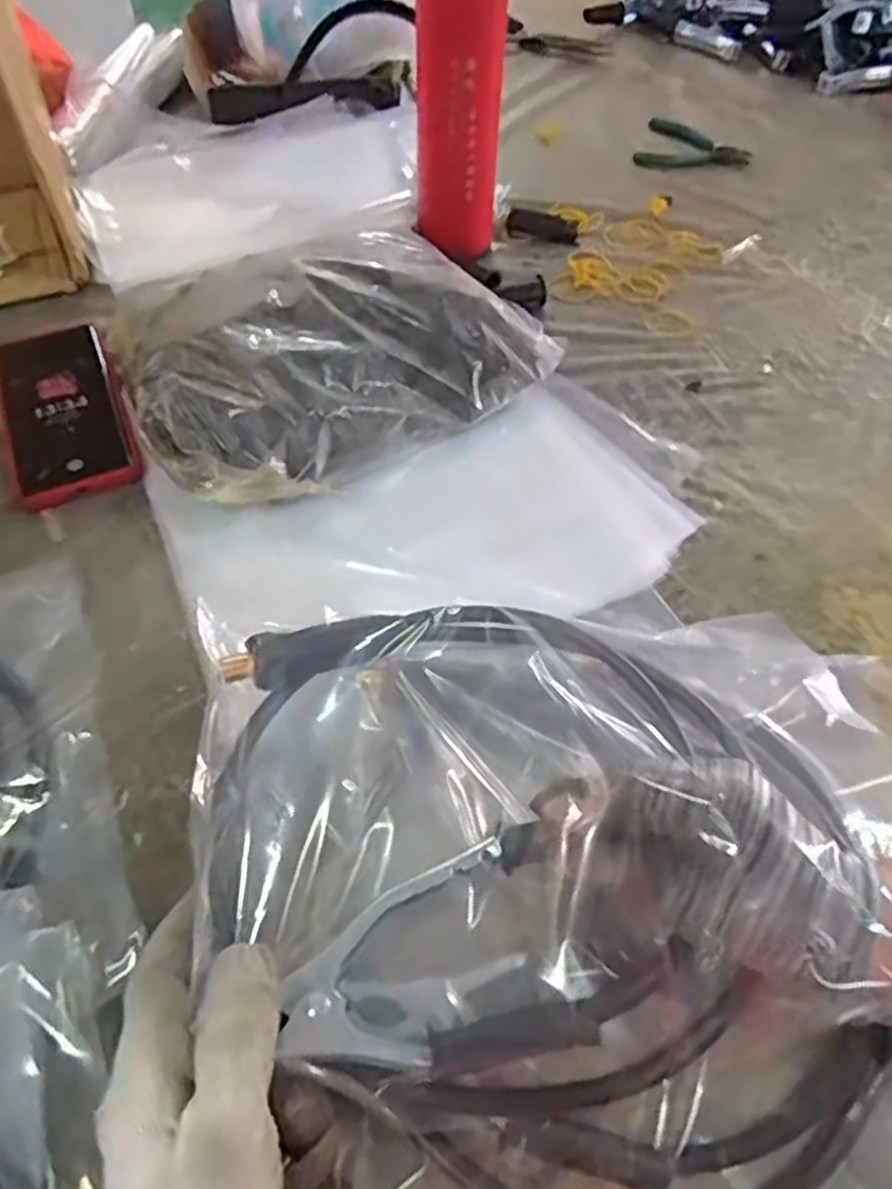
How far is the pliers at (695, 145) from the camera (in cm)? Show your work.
Edges: (650, 130), (751, 155)
True size parallel to the image plane ≈ 10.9 cm
Size in pixels = √((751 − 650)² + (155 − 130)²) = 104 px
Focal length ≈ 760 px
Depth = focal length × true size ÷ size in pixels = 760 × 10.9 ÷ 104 = 79.7 cm
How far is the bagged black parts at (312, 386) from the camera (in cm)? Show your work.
Edges: (144, 445), (544, 327)
True size parallel to the image plane ≈ 28.5 cm
Size in pixels = √((544 − 144)² + (445 − 327)²) = 417 px
Depth = focal length × true size ÷ size in pixels = 760 × 28.5 ÷ 417 = 51.9 cm
